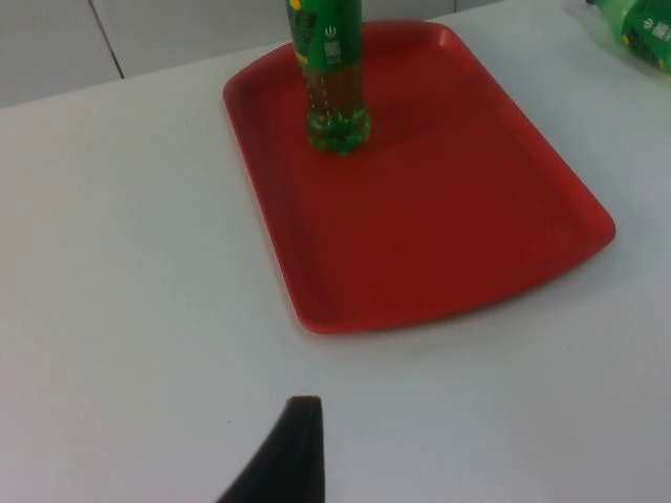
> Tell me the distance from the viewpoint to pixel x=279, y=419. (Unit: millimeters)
Close to 105 mm.
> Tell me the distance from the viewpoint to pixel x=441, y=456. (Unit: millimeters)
Close to 410 mm.
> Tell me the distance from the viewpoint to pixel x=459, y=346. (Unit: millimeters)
Close to 460 mm.
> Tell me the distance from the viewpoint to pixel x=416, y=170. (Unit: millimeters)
Close to 575 mm.
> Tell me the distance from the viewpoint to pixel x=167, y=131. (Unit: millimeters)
Close to 649 mm.
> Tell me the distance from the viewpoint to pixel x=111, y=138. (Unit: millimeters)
Close to 649 mm.
